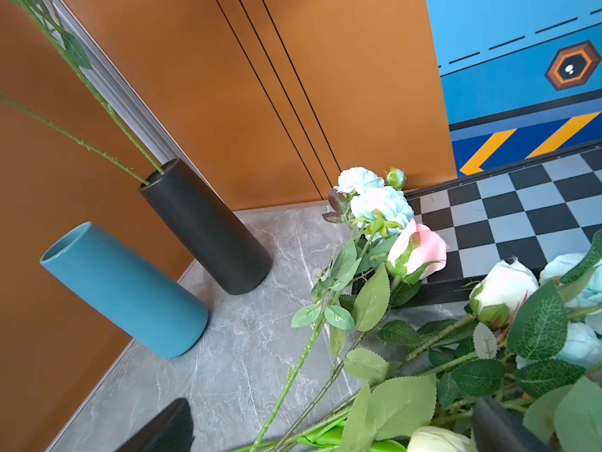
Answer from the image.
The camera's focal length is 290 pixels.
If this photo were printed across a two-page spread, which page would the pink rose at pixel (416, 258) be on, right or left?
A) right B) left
A

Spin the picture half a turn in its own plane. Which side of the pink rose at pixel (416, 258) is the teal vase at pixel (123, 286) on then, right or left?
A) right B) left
A

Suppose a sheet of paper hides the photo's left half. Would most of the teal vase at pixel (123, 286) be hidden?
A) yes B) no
A

